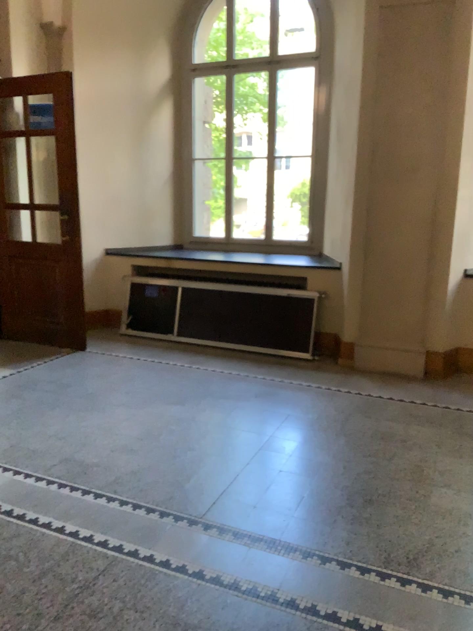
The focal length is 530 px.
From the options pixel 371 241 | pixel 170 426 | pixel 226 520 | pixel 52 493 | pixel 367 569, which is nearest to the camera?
pixel 367 569

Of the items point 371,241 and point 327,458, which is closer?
point 327,458

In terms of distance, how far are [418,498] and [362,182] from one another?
2.83m

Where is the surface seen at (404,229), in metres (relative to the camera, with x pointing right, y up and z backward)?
(1.44, 0.68, -4.51)

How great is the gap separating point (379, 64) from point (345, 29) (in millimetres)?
549

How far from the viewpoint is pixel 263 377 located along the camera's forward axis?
15.0 ft

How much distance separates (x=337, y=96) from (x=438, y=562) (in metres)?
3.97

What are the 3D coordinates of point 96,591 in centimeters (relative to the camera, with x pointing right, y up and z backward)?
(-54, -110, -205)

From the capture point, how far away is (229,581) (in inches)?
83.3

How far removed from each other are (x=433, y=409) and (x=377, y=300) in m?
1.13

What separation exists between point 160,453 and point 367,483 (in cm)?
121

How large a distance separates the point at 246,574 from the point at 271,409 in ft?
5.76

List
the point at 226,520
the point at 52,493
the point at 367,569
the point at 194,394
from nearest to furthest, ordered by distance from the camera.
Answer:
the point at 367,569, the point at 226,520, the point at 52,493, the point at 194,394

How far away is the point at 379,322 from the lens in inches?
185

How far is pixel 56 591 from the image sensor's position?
6.73 ft

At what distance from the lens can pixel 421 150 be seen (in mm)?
4359

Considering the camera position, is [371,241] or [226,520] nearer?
[226,520]

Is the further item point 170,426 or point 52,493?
point 170,426

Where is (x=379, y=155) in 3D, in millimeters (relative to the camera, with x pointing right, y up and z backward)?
(1218, 1297, -4465)

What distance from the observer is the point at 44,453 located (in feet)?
10.3

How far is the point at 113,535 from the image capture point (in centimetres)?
240

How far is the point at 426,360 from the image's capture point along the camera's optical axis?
467 centimetres

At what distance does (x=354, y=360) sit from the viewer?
486 cm
